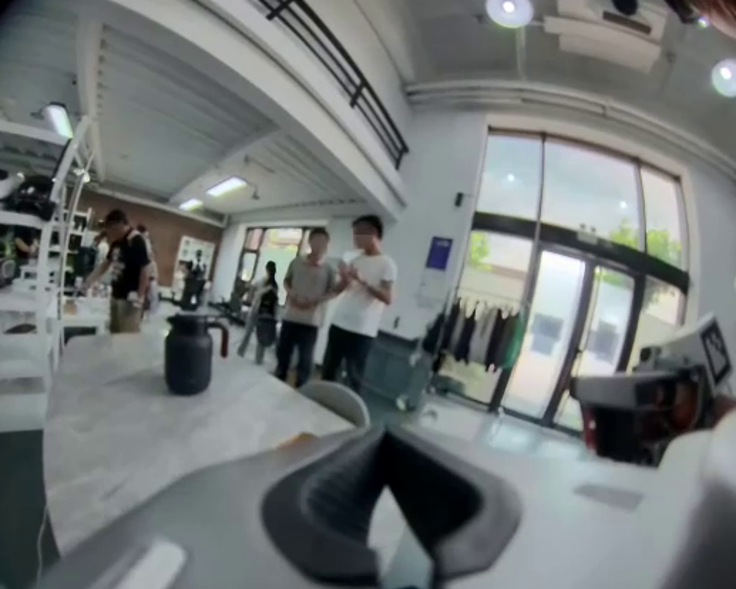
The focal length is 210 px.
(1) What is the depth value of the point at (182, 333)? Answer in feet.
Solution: I'd say 1.5 ft.
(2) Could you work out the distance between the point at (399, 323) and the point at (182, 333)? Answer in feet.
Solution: It's about 8.6 ft.
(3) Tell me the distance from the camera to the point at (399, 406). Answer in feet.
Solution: That's 7.0 ft.
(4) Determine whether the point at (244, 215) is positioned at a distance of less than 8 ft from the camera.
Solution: Nope
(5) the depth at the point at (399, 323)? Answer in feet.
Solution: Looks like 9.5 ft.
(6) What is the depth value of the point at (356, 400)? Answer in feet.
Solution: Somewhere near 2.0 ft.
